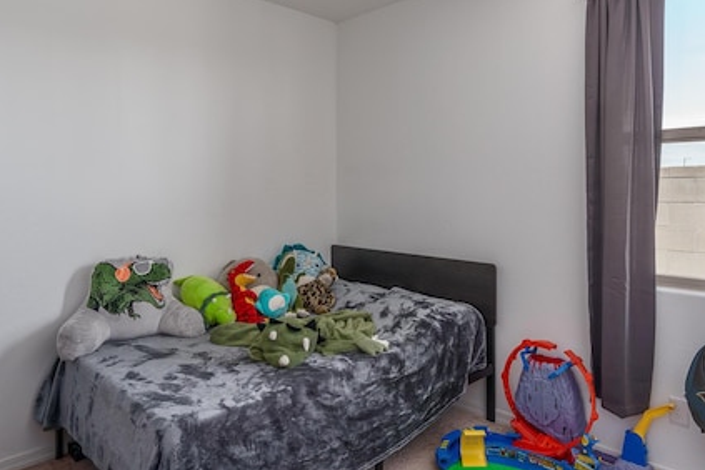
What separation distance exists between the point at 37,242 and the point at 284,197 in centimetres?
151

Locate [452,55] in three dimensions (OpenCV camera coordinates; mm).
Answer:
(630, -1125, 3001)

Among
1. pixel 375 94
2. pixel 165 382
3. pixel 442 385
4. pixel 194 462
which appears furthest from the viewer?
pixel 375 94

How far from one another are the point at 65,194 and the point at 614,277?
2.75 m

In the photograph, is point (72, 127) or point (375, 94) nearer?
point (72, 127)

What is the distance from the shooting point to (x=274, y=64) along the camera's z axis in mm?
3426

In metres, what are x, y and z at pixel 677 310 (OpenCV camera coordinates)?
(1.48, 0.34, 2.25)

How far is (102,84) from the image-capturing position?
2.69 m

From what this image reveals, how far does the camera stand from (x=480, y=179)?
9.61ft

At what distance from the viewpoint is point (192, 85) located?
304 centimetres

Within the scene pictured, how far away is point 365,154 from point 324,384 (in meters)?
1.96

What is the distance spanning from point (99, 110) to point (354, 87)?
1.76m

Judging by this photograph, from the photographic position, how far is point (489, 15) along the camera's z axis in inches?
110

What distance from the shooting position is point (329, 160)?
3839 millimetres

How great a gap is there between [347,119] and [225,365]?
217cm

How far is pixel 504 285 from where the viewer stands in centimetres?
287

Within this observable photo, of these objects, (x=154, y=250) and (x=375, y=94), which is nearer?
(x=154, y=250)

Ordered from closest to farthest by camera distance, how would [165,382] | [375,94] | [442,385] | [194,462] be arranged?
1. [194,462]
2. [165,382]
3. [442,385]
4. [375,94]

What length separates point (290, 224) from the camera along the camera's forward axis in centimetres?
362

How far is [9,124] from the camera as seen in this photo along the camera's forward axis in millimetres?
2434

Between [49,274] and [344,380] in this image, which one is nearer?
[344,380]

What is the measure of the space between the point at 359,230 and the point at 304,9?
1669 mm

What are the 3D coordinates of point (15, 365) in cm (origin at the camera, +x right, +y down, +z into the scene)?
(-163, 62, 256)
